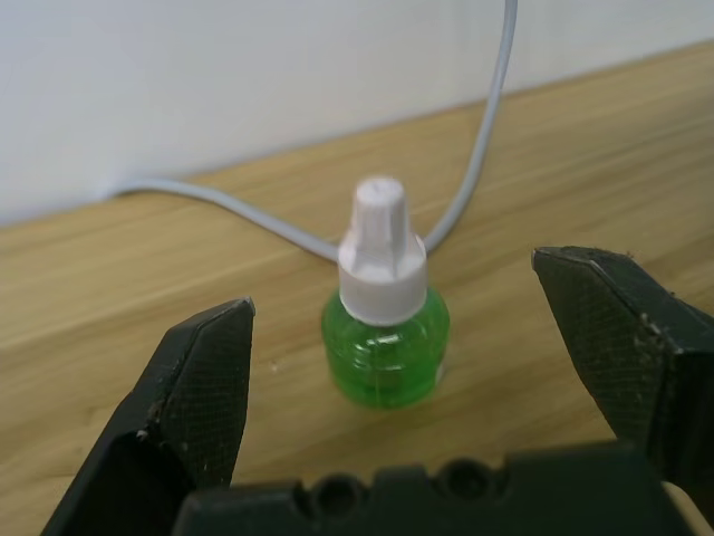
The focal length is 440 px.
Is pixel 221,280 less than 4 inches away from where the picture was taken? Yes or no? no
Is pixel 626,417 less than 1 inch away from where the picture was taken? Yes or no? no
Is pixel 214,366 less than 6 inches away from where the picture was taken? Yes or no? yes
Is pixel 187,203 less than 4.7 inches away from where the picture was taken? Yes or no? no
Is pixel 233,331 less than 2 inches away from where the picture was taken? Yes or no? no
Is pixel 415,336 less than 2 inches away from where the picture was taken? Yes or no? no
